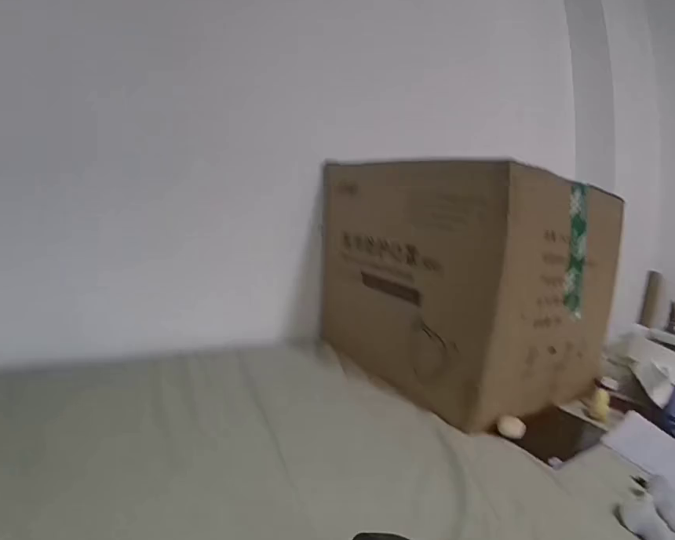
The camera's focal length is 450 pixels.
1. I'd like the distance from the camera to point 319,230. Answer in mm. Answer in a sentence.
It's 1289 millimeters away.
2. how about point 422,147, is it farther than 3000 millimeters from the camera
No
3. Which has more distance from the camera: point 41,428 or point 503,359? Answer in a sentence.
Point 503,359 is further.
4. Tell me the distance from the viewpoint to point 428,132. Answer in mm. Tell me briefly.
Estimated at 1458 millimeters.
